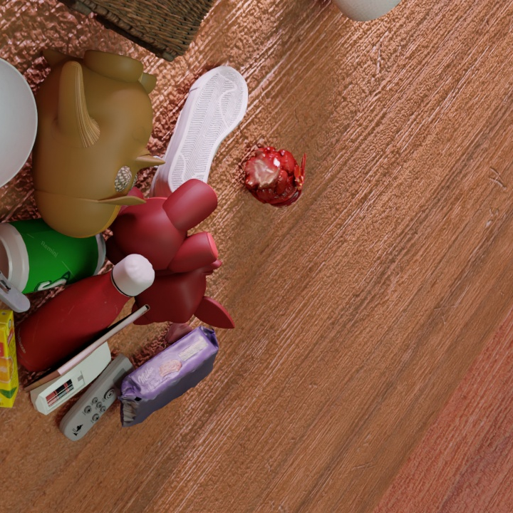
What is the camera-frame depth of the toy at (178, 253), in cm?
84.0
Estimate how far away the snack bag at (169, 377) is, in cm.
109.0
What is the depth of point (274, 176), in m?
1.03
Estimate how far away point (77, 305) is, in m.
0.78
